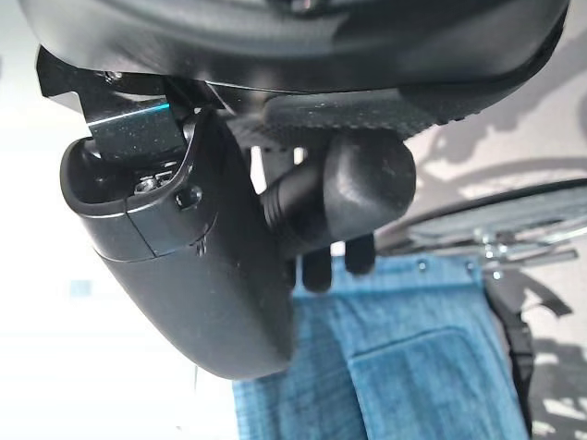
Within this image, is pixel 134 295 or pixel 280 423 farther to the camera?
pixel 280 423

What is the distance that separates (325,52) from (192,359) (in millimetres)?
82

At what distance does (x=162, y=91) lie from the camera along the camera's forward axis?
4.9cm

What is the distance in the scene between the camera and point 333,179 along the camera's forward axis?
0.246 ft

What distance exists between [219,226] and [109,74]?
33mm

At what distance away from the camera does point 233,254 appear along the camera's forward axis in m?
0.061

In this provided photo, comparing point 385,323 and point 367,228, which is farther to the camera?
point 385,323

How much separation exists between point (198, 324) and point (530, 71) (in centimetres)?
8.8

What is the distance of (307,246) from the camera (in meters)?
0.091

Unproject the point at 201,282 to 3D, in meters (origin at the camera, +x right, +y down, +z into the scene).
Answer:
(-0.020, 0.014, 0.061)

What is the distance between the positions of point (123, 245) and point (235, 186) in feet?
0.082

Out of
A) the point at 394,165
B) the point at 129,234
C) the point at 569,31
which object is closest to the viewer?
the point at 129,234

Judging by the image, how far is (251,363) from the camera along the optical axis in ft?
0.268

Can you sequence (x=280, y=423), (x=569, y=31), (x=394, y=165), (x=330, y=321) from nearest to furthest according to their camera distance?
1. (x=394, y=165)
2. (x=280, y=423)
3. (x=330, y=321)
4. (x=569, y=31)

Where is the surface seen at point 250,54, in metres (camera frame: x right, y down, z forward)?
(-0.006, -0.025, 0.042)

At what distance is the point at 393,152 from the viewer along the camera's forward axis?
74 millimetres

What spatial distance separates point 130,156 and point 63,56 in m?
0.018

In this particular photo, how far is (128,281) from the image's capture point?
0.060 meters

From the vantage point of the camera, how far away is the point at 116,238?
0.053 meters

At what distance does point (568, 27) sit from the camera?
21.86 inches

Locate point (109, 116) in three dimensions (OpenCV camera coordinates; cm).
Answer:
(-3.2, -1.8, 4.9)
